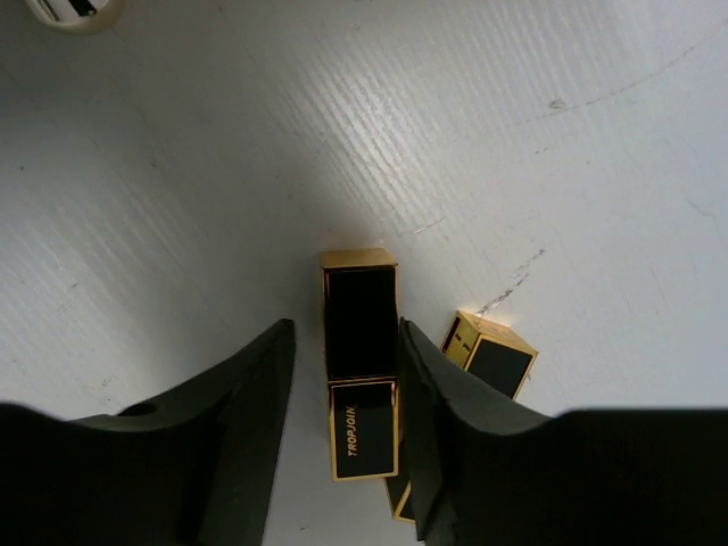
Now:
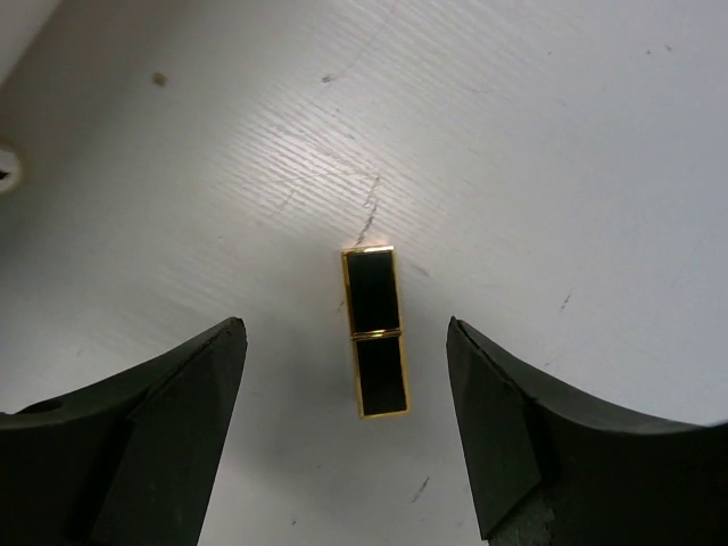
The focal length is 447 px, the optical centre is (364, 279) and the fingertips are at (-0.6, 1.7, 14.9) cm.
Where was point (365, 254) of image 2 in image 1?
[505, 348]
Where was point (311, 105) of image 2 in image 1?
[520, 127]
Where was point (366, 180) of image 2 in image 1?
[529, 246]
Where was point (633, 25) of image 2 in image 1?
out of view
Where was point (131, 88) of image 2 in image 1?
out of view
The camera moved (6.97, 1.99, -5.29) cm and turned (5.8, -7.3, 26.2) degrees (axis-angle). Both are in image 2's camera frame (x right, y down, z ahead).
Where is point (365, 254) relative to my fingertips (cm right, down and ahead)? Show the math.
Match in image 1: (505, 348)
Lens distortion: small
With the camera's turn undone = (505, 348) rotated by (-5.8, 7.3, -26.2) degrees = (599, 310)
Shift in x = 599 - 365 = 234 px
Pixels from centre = 599 - 364 = 235 px
Depth = (focal length × move right - pixels from centre × move ahead) / shift = (447 × 6.97 - 235 × (-5.29)) / 234 = (3115.59 - (-1243.15)) / 234 = 4358.74 / 234 = 18.6 cm
Right of the camera = (x - centre x) × depth / focal length = (365 - 364) × 18.6 / 447 = 0.0 cm
Down from the camera = (y - centre y) × depth / focal length = (254 - 279) × 18.6 / 447 = -1.0 cm
Offset = (right, down, depth) - fingertips = (0.0, -1.0, 18.6) - (-0.6, 1.7, 14.9) = (0.6, -2.7, 3.7) cm
Would the fingertips close on that exact spot? no
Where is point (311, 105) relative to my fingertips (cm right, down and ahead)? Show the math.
Match in image 1: (520, 127)
Lens distortion: small
With the camera's turn undone = (520, 127) rotated by (-5.8, 7.3, -26.2) degrees = (502, 104)
Shift in x = 502 - 311 = 191 px
Pixels from centre = 502 - 364 = 138 px
Depth = (focal length × move right - pixels from centre × move ahead) / shift = (447 × 6.97 - 138 × (-5.29)) / 191 = (3115.59 - (-730.02)) / 191 = 3845.61 / 191 = 20.1 cm
Right of the camera = (x - centre x) × depth / focal length = (311 - 364) × 20.1 / 447 = -2.4 cm
Down from the camera = (y - centre y) × depth / focal length = (105 - 279) × 20.1 / 447 = -7.8 cm
Offset = (right, down, depth) - fingertips = (-2.4, -7.8, 20.1) - (-0.6, 1.7, 14.9) = (-1.8, -9.5, 5.2) cm
Would the fingertips close on that exact spot? no
